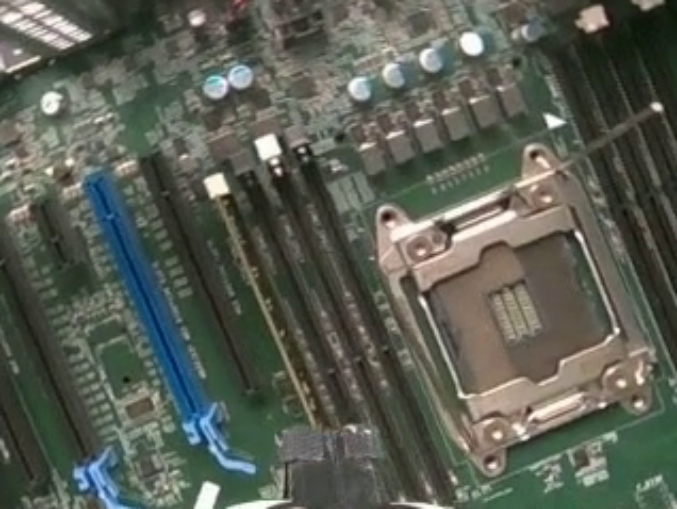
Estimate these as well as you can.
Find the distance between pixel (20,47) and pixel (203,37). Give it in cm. Around 6.5 cm.
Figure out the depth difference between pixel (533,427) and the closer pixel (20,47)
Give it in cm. Around 5.8 cm.
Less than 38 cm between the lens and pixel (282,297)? Yes.
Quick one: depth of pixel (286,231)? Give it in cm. Around 29.5 cm.
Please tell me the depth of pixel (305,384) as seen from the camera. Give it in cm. Around 29.5 cm.
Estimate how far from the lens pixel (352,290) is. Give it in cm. Around 29.5 cm.
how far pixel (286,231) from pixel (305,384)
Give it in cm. Around 5.3 cm.
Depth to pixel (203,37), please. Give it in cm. Around 28.4 cm.
